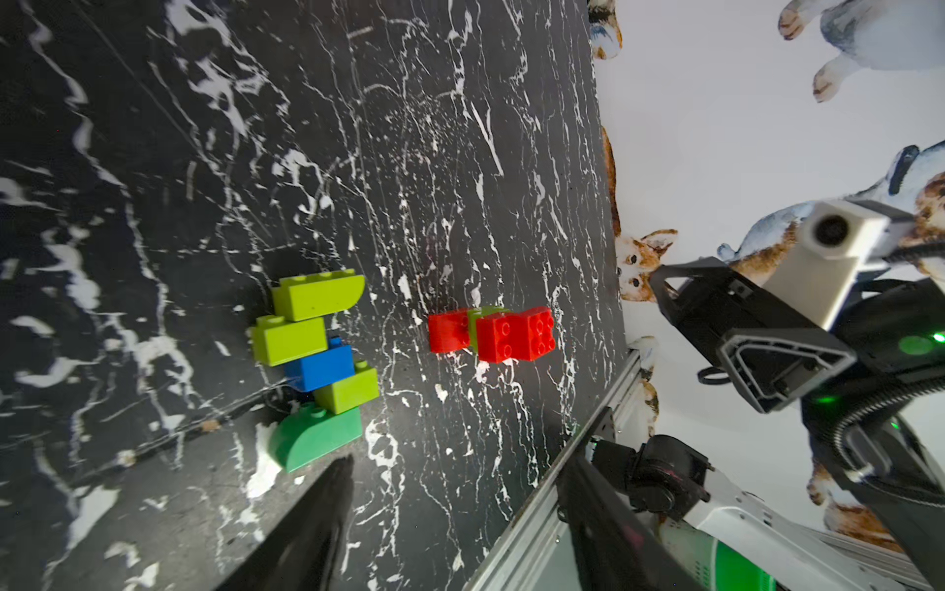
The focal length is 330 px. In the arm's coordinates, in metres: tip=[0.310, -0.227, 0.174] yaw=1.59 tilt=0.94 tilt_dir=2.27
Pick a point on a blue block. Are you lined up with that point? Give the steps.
Blue block: at (319, 366)
Spot straight below the gripper: (272, 389)
Gap right in the picture ≈ 0.014 m
Gap up in the picture ≈ 0.015 m
Picture right, in the arm's axes = (cos(yaw), sin(yaw)) = (cos(1.59), sin(1.59)) = (-0.019, 1.000)
Picture up, in the arm's axes = (-sin(yaw), cos(yaw)) = (-1.000, -0.019)
Move = gap right × picture right + gap up × picture up = 0.014 × (-0.019, 1.000) + 0.015 × (-1.000, -0.019) = (-0.015, 0.014) m
Target = tip + move = (0.310, -0.227) + (-0.015, 0.014) = (0.295, -0.213) m
Distance to move = √((-0.015)² + 0.014²) = 0.021 m
Lined up (within 0.02 m)? 0.021 ≥ 0.02, so no
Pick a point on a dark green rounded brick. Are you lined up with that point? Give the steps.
Dark green rounded brick: at (316, 435)
Spot straight below the gripper: (272, 389)
Gap right in the picture ≈ 0.015 m
Gap up in the picture ≈ -0.022 m
Picture right, in the arm's axes = (cos(yaw), sin(yaw)) = (cos(1.59), sin(1.59)) = (-0.019, 1.000)
Picture up, in the arm's axes = (-sin(yaw), cos(yaw)) = (-1.000, -0.019)
Move = gap right × picture right + gap up × picture up = 0.015 × (-0.019, 1.000) + (-0.022) × (-1.000, -0.019) = (0.022, 0.015) m
Target = tip + move = (0.310, -0.227) + (0.022, 0.015) = (0.332, -0.212) m
Distance to move = √(0.022² + 0.015²) = 0.027 m
Lined up (within 0.02 m)? 0.027 ≥ 0.02, so no
